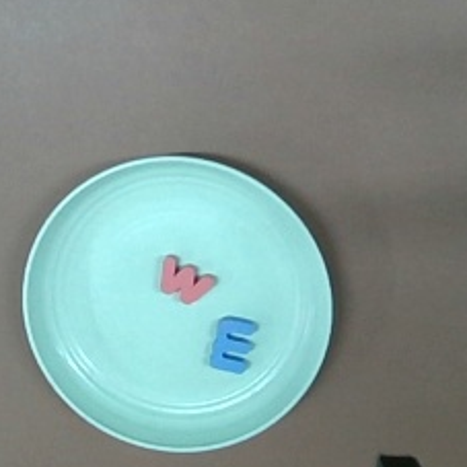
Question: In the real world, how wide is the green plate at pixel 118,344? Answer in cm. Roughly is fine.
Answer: 20 cm

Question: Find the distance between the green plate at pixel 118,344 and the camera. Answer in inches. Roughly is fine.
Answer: 21 in

